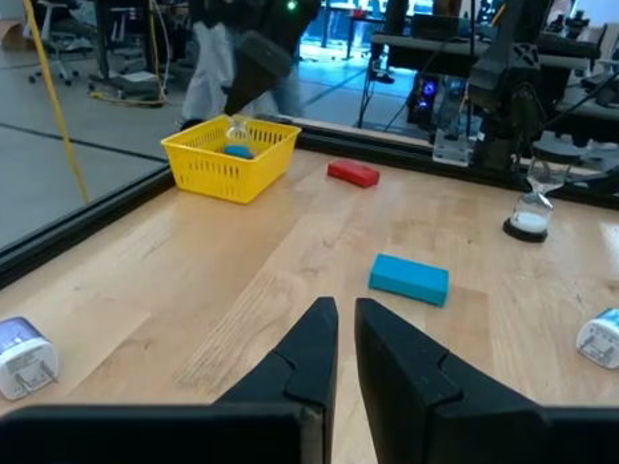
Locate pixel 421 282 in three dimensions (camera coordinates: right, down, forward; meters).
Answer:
(0.089, 0.040, 0.345)

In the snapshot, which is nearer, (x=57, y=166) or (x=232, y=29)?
(x=232, y=29)

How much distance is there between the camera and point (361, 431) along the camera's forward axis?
0.776ft

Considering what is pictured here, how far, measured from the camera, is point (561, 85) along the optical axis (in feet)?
2.981

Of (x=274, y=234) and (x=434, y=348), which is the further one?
(x=274, y=234)

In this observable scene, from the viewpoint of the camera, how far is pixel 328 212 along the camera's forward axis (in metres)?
0.480

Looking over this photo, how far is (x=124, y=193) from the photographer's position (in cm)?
43.3

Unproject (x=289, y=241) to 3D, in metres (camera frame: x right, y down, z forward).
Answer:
(-0.019, 0.009, 0.415)

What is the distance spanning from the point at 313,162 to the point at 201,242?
0.263 meters

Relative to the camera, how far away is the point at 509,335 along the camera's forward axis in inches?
12.66

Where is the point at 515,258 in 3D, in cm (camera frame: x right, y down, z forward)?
(20.4, 2.7, 42.9)

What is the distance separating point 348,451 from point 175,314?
0.153m

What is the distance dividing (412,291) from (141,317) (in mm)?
206

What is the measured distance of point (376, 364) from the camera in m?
0.084

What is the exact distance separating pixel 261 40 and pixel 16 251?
0.907ft

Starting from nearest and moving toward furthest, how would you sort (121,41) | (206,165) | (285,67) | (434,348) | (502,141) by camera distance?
1. (434,348)
2. (285,67)
3. (206,165)
4. (502,141)
5. (121,41)

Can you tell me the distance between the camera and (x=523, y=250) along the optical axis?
0.444 metres

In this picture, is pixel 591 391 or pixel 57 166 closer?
pixel 591 391

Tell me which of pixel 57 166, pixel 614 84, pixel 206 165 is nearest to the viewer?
pixel 206 165

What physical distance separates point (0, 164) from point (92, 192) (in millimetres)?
699

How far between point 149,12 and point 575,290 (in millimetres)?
4112

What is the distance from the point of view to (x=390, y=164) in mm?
634

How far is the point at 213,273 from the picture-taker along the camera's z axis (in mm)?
355
